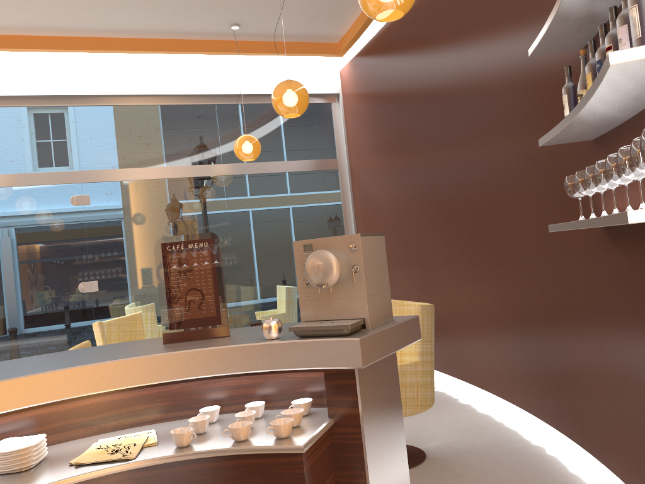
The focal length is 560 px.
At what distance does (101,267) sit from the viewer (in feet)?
21.2

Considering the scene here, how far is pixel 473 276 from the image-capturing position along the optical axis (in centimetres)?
472

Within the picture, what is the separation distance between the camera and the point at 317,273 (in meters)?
1.94

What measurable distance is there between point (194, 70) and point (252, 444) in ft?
19.6

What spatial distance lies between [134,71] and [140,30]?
0.69 m

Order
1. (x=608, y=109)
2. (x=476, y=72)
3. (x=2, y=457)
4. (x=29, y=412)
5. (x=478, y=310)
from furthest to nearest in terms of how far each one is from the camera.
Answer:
(x=478, y=310)
(x=476, y=72)
(x=608, y=109)
(x=29, y=412)
(x=2, y=457)

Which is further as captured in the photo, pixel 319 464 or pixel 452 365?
pixel 452 365

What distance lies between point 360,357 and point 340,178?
5.79 m

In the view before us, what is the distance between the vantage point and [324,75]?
738 centimetres

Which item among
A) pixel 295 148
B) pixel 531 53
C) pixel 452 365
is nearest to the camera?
pixel 531 53

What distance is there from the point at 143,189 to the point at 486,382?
441 cm

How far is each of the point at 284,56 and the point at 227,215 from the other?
2.09 m

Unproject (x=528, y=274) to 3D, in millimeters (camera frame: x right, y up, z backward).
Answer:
(1398, -220, -3796)

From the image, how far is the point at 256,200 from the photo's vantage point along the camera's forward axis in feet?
23.3

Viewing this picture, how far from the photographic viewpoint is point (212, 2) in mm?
5580

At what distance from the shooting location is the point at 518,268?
155 inches

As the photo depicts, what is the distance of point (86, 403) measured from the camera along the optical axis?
78.7 inches

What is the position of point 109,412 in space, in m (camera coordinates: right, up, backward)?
(-0.77, -0.62, -2.03)

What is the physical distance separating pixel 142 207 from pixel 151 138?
84cm

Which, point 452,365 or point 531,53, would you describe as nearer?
point 531,53

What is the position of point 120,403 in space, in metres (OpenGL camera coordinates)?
(-0.74, -0.59, -2.04)

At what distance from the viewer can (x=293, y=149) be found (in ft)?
23.9

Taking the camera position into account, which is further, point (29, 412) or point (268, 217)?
point (268, 217)
